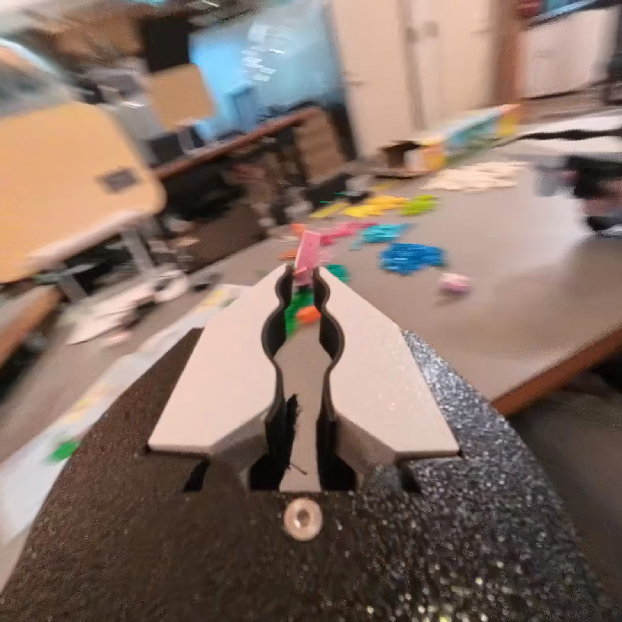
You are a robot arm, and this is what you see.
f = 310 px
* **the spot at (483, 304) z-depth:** 332 millimetres
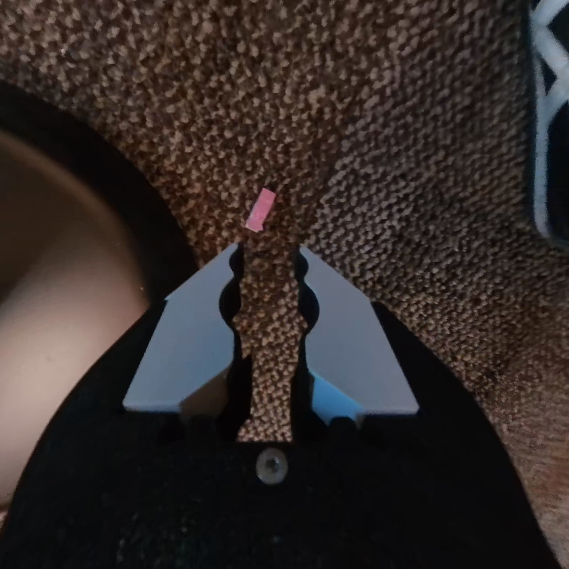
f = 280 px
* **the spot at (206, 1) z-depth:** 122 millimetres
